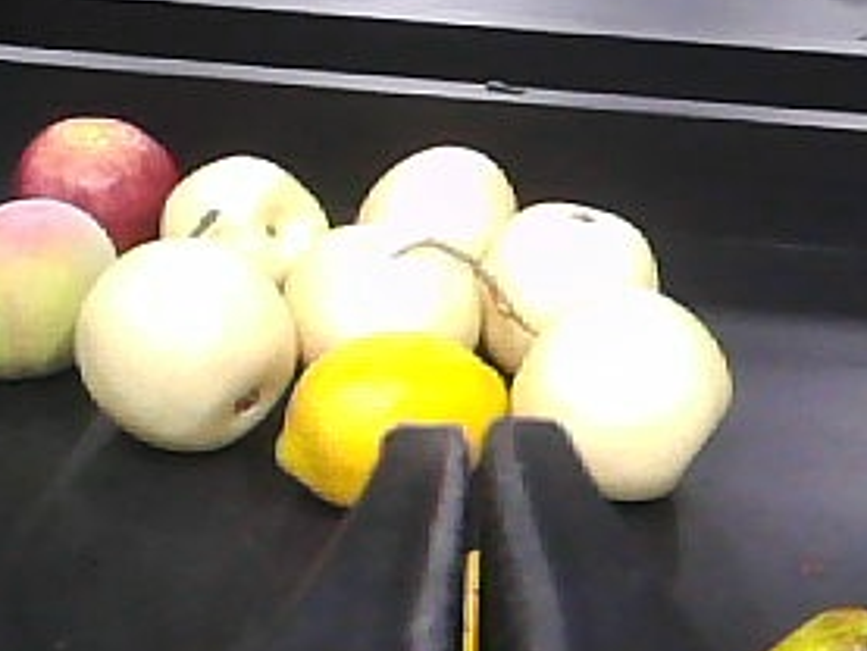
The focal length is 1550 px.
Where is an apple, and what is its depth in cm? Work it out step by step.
Position in the image: (183, 327)
Opposite edges: (110, 268), (260, 418)
Span in pixels = √((260 - 110)² + (418 - 268)²) = 212 px
Actual span ≈ 8.4 cm
Distance = focal length · actual span / span in pixels = 1550 · 8.4 / 212 = 61.4 cm
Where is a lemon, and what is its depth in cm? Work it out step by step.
Position in the image: (370, 386)
Opposite edges: (275, 455), (484, 363)
Span in pixels = √((484 - 275)² + (455 - 363)²) = 228 px
Actual span ≈ 8.6 cm
Distance = focal length · actual span / span in pixels = 1550 · 8.6 / 228 = 58.5 cm
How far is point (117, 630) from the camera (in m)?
0.523
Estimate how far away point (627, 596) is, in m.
0.091
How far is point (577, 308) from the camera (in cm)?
61.0
